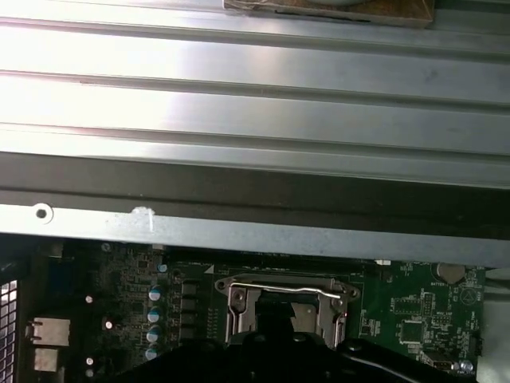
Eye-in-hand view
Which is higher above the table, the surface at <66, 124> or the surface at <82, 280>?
The surface at <82, 280>.

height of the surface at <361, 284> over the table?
4.3 cm.

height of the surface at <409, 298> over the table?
4.4 cm.

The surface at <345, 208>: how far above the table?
18.9 cm.

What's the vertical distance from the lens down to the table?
26.1 cm.

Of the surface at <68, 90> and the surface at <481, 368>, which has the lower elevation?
The surface at <68, 90>.

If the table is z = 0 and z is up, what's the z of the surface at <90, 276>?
4.4 cm.

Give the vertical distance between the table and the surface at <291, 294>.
4.9 cm.

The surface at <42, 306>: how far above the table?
6.4 cm.

